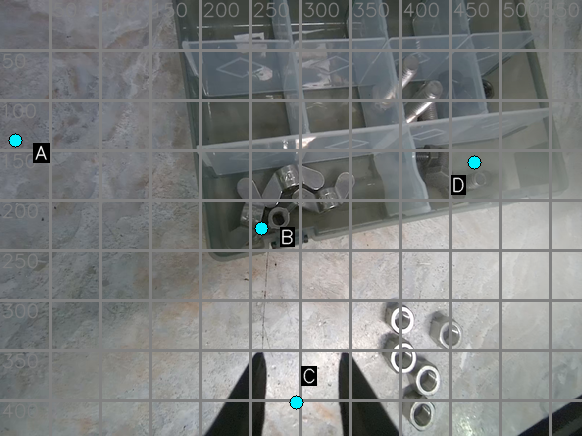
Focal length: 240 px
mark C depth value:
20.0 cm
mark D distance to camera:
24.4 cm
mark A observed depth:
19.9 cm
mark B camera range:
19.7 cm
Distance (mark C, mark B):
13.7 cm
